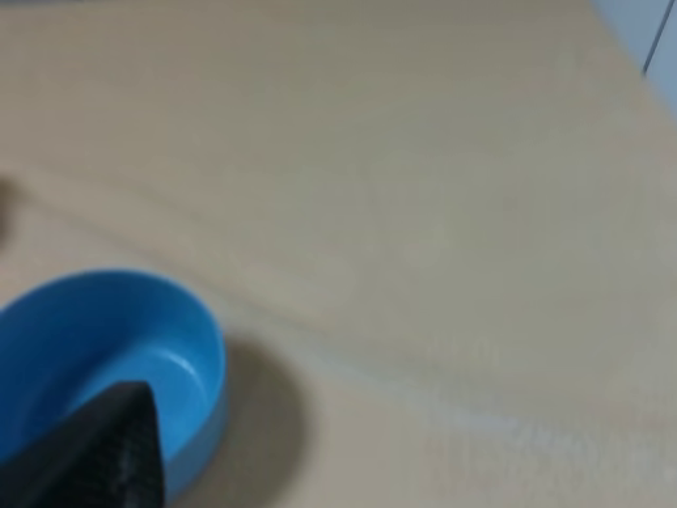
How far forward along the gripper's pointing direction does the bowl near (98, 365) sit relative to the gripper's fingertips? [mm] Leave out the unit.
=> 257
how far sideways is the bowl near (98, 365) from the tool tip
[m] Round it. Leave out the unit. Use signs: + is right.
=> -0.16
